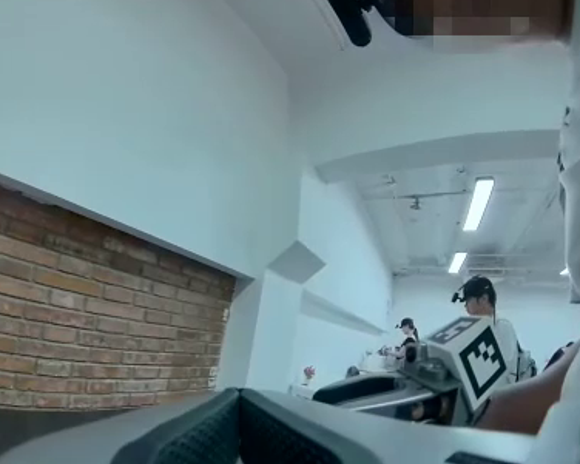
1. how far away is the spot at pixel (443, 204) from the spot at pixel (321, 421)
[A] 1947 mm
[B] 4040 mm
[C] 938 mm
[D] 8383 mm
B
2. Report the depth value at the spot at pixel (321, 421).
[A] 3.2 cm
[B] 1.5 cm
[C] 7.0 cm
C
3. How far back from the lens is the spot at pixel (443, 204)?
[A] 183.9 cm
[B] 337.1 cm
B
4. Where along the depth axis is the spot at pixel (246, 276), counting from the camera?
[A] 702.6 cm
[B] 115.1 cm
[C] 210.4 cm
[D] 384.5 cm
B
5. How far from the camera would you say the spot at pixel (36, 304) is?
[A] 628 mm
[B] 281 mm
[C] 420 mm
C
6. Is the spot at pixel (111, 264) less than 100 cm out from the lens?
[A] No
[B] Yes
B
